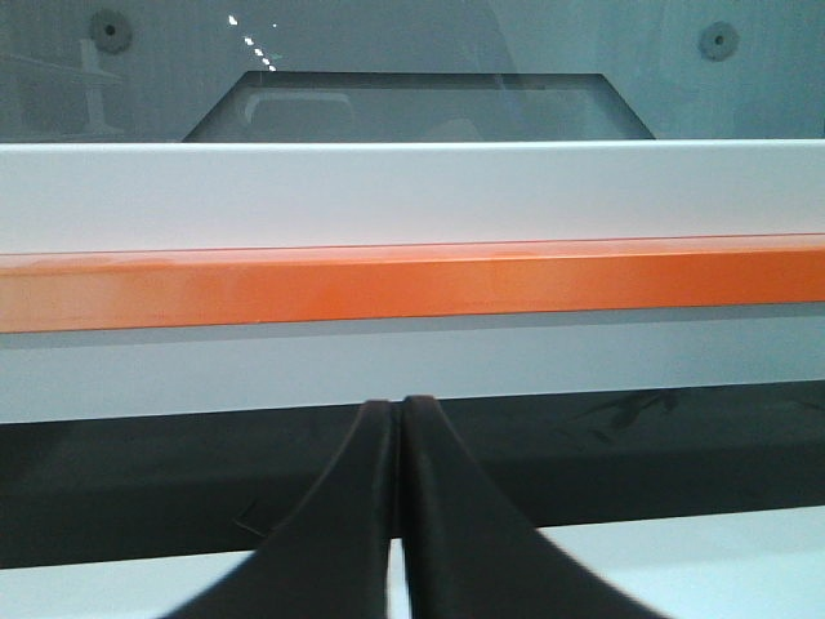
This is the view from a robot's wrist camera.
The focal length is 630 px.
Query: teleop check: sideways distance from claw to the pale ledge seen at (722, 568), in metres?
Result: About 0.126 metres to the right, I think.
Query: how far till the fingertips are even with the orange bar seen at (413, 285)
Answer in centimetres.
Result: Approx. 9.8 centimetres.
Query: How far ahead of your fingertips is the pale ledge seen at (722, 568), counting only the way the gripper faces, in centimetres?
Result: Approx. 8.4 centimetres.
